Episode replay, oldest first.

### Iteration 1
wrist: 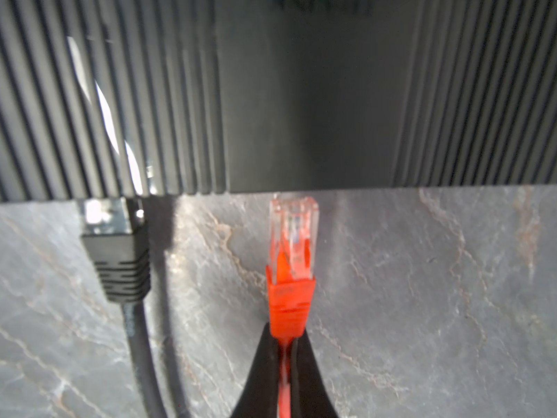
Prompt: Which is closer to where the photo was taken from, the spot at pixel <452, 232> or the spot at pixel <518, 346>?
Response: the spot at pixel <452, 232>

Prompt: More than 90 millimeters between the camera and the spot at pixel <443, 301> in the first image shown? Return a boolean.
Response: true


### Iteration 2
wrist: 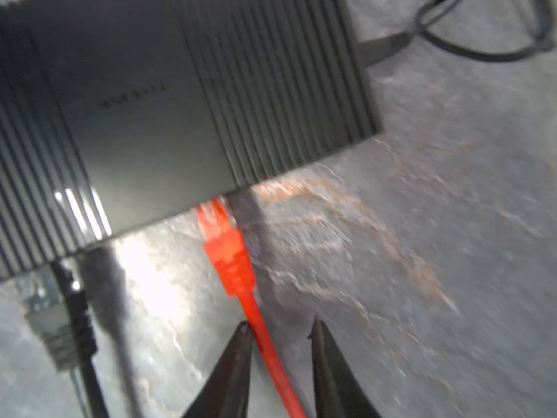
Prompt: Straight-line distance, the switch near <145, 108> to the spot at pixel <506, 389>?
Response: 197 millimeters

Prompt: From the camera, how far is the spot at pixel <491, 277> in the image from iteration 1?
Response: 108 millimeters

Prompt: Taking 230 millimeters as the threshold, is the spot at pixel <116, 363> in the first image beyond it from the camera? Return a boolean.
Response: false

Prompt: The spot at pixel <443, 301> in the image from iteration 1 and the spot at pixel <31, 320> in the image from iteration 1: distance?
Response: 167 millimeters

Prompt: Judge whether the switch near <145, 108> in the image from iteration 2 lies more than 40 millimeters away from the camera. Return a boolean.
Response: true

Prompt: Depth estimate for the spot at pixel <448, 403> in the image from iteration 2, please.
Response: 116 millimeters

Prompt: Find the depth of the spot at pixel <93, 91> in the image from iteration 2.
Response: 66 millimeters

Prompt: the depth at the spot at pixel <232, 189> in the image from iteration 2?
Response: 72 millimeters

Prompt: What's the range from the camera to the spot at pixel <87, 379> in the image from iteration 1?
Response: 100 millimeters

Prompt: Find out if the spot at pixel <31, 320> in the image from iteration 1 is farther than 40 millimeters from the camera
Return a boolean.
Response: true

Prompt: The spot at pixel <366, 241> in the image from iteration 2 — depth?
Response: 106 millimeters

